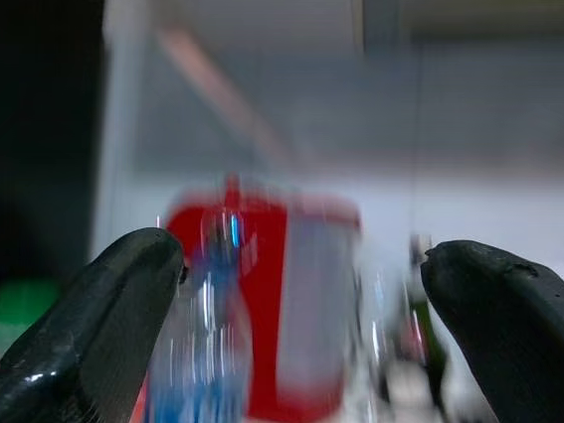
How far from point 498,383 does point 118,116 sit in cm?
85.8

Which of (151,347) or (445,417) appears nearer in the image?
(151,347)

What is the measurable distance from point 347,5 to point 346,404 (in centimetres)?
53.7

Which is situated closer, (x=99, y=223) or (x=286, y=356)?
(x=286, y=356)

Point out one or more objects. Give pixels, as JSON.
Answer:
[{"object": "water bottle", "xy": [200, 376]}]

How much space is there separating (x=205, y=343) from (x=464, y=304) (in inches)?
6.31

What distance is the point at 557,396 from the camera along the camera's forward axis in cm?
6.2

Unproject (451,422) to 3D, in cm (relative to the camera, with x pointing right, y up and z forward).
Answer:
(20.6, -25.8, 48.9)

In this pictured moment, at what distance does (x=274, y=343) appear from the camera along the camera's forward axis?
46.4 cm

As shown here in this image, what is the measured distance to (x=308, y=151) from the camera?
729 millimetres

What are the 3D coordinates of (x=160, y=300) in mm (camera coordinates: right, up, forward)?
(-27, -20, 88)

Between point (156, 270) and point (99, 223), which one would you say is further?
point (99, 223)

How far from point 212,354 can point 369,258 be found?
0.47 meters

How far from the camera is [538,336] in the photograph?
6.5 cm

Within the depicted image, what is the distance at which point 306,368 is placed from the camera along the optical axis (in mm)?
453

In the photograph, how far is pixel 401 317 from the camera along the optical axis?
542 millimetres

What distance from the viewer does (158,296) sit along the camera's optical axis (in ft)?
0.28

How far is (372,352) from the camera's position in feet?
1.75
